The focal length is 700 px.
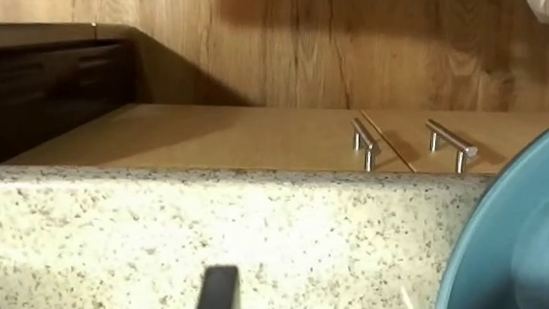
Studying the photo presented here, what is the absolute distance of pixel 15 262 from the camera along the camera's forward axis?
0.502m

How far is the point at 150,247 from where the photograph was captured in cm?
49.9

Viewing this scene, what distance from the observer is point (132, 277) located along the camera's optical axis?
1.648 ft

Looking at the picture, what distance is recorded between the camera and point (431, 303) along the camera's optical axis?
0.503 m

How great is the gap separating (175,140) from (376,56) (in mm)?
562

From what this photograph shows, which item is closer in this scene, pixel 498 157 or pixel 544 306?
pixel 544 306

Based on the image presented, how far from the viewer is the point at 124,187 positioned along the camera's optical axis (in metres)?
0.492

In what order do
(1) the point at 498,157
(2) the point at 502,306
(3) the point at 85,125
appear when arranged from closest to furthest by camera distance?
(2) the point at 502,306, (1) the point at 498,157, (3) the point at 85,125

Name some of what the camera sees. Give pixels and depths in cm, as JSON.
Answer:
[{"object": "speckled counter", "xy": [21, 262], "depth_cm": 50.2}]

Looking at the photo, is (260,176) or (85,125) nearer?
(260,176)

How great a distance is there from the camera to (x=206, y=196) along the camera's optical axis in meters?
0.492

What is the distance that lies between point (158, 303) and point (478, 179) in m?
0.247

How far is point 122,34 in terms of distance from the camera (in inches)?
48.38

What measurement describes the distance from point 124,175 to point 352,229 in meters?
0.164

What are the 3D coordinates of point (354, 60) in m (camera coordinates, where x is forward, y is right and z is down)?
(1.297, 0.146, -0.169)

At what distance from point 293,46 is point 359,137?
537 mm

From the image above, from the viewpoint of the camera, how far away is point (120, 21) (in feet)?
4.262

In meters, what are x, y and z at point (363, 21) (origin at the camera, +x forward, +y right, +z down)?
(1.285, 0.162, -0.237)
